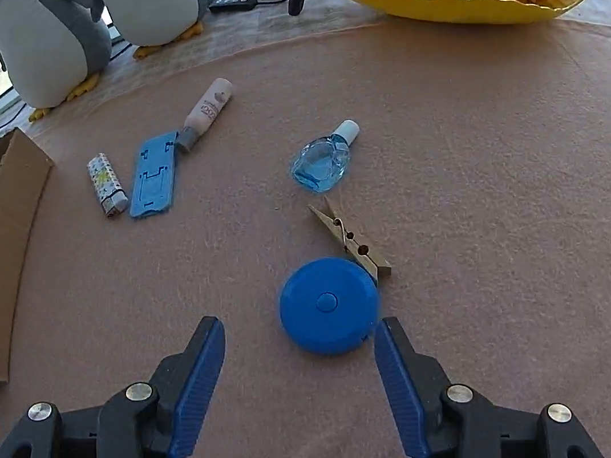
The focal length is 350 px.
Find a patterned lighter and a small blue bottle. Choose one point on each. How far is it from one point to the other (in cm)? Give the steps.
Patterned lighter: at (106, 186), depth ≈ 26.3 cm
Small blue bottle: at (326, 160), depth ≈ 21.3 cm
Difference across the image ≈ 17.8 cm
Depth difference = 26.3 − 21.3 = 5.0 cm
Total distance = √(difference across the image² + depth difference²) = √(17.8² + 5.0²) = 18.5 cm
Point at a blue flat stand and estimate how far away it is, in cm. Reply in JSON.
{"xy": [154, 174], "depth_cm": 25.9}
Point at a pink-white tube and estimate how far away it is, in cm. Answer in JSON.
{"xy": [209, 112], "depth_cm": 26.6}
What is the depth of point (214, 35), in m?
0.37
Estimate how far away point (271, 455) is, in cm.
15.2
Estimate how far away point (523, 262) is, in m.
0.17
